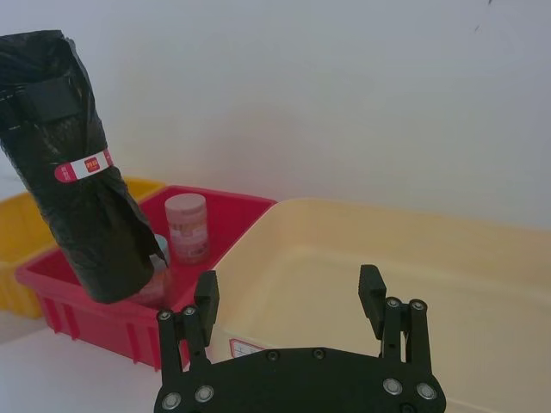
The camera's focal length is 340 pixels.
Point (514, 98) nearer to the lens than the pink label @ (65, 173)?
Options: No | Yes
No
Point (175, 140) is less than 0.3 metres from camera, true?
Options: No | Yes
No
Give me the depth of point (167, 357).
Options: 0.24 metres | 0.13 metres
0.13 metres
